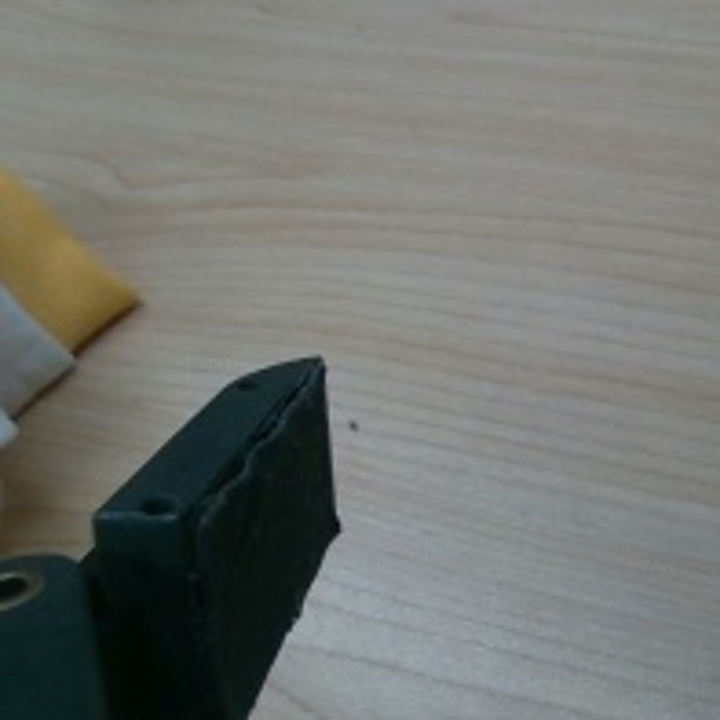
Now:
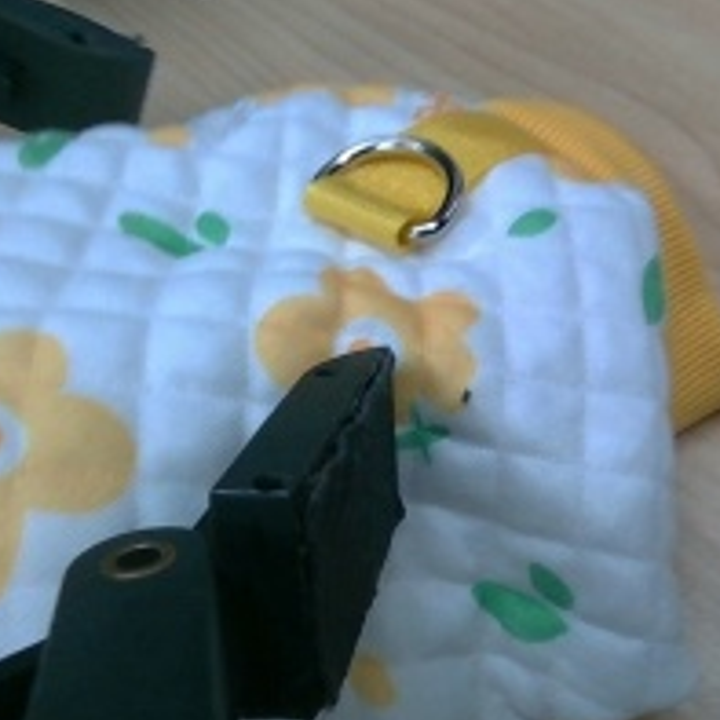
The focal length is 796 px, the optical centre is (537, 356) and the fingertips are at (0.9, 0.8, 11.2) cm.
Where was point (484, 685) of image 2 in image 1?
out of view
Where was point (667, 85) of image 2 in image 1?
[81, 136]
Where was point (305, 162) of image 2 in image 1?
out of view
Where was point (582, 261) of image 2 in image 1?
out of view
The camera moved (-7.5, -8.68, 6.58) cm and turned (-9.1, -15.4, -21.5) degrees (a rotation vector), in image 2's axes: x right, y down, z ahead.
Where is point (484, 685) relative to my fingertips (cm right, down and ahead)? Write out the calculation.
Same point in image 1: out of view, so can't triangulate
Depth ≈ 10.9 cm
Right of the camera = (x − centre x) × depth / focal length = (484 − 537) × 10.9 / 796 = -0.7 cm
Down from the camera = (y − centre y) × depth / focal length = (685 − 356) × 10.9 / 796 = 4.5 cm
From the fingertips = (right, down, depth) − fingertips = (-0.7, 4.5, 10.9) − (0.9, 0.8, 11.2) = (-1.6, 3.7, -0.3) cm
Between the fingers? no
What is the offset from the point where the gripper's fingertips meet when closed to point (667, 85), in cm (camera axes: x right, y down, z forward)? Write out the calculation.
Same point in image 1: (81, 136)
Lens distortion: small
Without the rotation = (81, 136) rotated by (9.1, 15.4, 21.5) degrees = (435, -90)
Disparity in x = 435 − 667 = -232 px
Pixels from centre = 435 − 537 = -102 px
Depth = (focal length × move right − pixels from centre × move ahead) / disparity = (796 × (-7.5) − (-102) × 6.58) / (-232) = (-5970 − (-671.16)) / (-232) = -5298.84 / (-232) = 22.8 cm
Right of the camera = (x − centre x) × depth / focal length = (667 − 537) × 22.8 / 796 = 3.7 cm
Down from the camera = (y − centre y) × depth / focal length = (85 − 356) × 22.8 / 796 = -7.8 cm
From the fingertips = (right, down, depth) − fingertips = (3.7, -7.8, 22.8) − (0.9, 0.8, 11.2) = (2.8, -8.6, 11.6) cm
Between the fingers? no
